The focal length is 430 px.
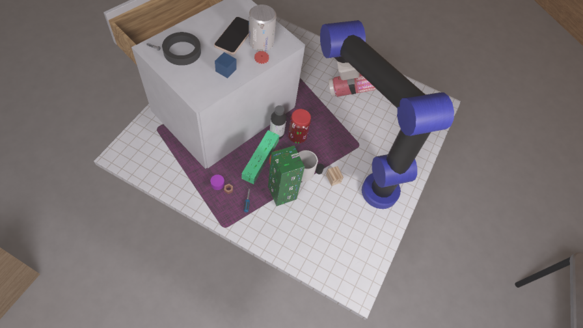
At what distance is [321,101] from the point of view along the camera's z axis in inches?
60.64

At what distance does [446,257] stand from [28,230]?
2099 mm

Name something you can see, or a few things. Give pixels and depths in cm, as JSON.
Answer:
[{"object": "can", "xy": [261, 27], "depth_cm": 115.4}, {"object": "phone", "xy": [233, 36], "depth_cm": 124.3}, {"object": "bottle", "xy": [278, 121], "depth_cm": 135.4}, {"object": "cylinder", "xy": [217, 182], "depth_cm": 131.2}]

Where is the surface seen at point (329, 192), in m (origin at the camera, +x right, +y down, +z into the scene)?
(0.122, 0.092, 1.359)

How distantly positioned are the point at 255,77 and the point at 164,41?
0.270 m

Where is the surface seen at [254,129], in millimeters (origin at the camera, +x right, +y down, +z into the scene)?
(-124, -113, 1407)

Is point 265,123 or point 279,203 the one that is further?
point 265,123

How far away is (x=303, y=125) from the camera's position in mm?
1352

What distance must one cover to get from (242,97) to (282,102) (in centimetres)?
23.3

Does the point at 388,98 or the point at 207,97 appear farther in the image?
the point at 207,97

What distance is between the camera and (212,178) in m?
1.317

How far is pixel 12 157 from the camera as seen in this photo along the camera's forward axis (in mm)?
2263

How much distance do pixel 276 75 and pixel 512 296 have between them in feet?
5.671

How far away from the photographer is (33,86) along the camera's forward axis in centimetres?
250.5

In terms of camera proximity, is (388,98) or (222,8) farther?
(222,8)

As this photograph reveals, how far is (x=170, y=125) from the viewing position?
53.77 inches

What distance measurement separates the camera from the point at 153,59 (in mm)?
1181

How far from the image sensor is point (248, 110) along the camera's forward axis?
128.8cm
